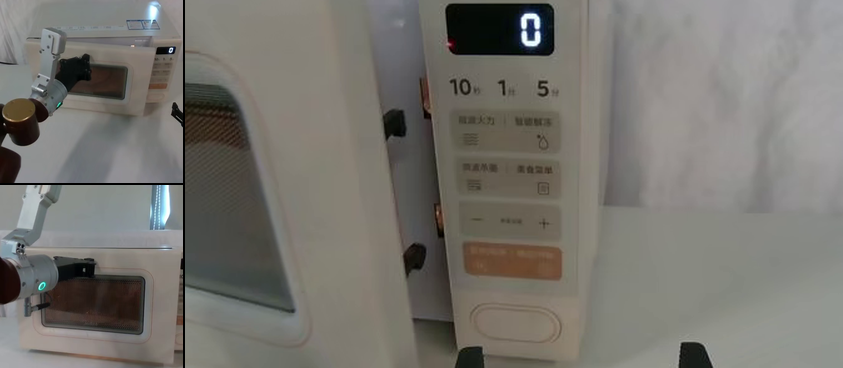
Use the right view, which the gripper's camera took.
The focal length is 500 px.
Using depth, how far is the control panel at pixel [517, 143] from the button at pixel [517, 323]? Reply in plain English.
The distance is about 11.9 cm.
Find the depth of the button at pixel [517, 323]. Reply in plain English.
The button at pixel [517, 323] sits about 30.8 cm away.
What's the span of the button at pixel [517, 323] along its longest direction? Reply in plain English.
5.8 cm, roughly.
